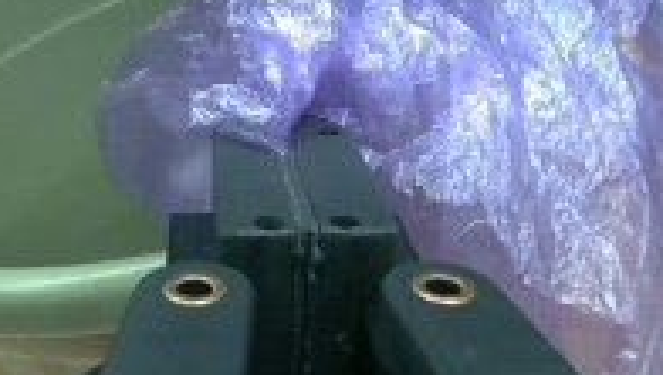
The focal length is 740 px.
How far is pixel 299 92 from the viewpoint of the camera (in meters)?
0.122

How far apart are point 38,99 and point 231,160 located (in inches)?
8.26

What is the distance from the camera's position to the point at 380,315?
0.081 metres

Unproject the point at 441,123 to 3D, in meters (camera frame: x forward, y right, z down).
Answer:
(0.127, 0.018, -0.011)

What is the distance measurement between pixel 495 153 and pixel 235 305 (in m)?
0.063

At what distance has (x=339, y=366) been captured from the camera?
0.090 metres

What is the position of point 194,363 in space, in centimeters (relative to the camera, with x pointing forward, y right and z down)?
(6.5, -1.2, 1.6)

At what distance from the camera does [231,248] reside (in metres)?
0.085

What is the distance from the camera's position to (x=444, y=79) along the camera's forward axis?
0.131m

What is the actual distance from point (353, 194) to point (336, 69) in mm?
41

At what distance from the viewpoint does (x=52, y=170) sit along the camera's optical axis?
0.288 meters

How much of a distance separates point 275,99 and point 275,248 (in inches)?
1.56

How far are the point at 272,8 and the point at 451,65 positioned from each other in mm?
33

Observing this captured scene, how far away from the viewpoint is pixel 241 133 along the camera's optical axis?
0.115m

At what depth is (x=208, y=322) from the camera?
0.071 m

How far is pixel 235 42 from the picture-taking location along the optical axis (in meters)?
0.125

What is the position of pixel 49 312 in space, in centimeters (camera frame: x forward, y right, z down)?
(11.8, -4.7, 2.1)

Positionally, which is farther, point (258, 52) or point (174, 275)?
point (258, 52)

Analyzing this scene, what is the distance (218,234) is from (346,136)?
0.035 m

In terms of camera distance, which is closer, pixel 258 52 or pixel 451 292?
pixel 451 292
